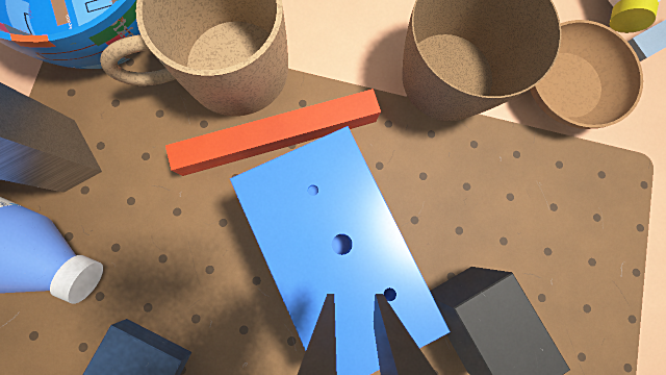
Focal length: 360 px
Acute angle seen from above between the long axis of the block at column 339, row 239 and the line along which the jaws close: 64°
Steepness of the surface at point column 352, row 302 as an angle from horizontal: 0°
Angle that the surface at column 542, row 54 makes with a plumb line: 5°
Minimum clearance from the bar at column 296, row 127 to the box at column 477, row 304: 14 cm
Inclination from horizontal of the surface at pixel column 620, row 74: 55°
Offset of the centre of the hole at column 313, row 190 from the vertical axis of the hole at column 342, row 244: 4 cm
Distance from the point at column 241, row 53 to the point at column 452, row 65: 18 cm
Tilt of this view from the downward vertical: 9°
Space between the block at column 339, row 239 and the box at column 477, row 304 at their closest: 1 cm
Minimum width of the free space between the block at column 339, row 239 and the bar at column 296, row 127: 2 cm
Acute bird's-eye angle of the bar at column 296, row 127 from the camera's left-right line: 17°
